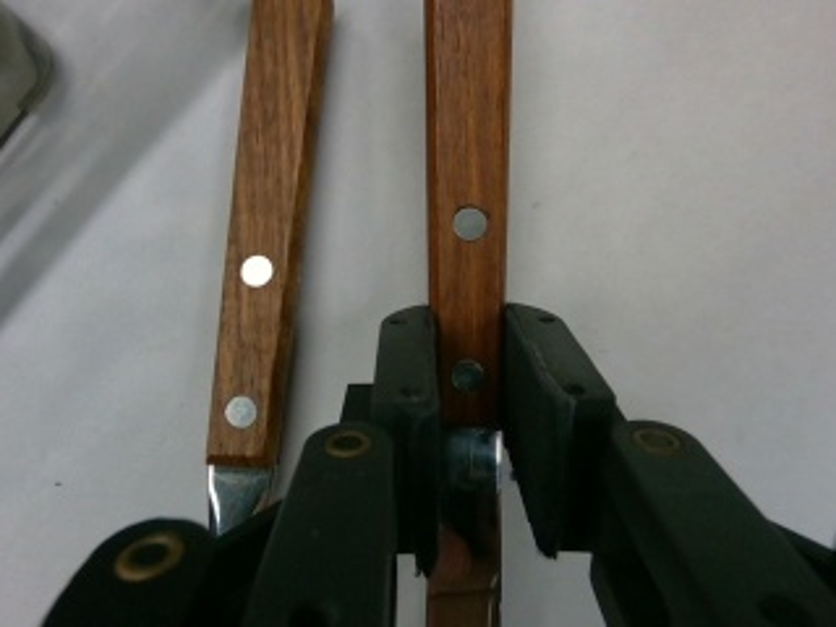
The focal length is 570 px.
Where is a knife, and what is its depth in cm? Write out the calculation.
Position in the image: (252, 450)
Endpoints: (225, 262), (297, 270)
Apparent size = √((297 - 225)² + (270 - 262)²) = 72 px
Physical size ≈ 1.4 cm
Depth = focal length × physical size / apparent size = 570 × 1.4 / 72 = 11.1 cm
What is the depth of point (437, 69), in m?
0.08
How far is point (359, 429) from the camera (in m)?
0.07
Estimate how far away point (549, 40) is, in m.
0.13
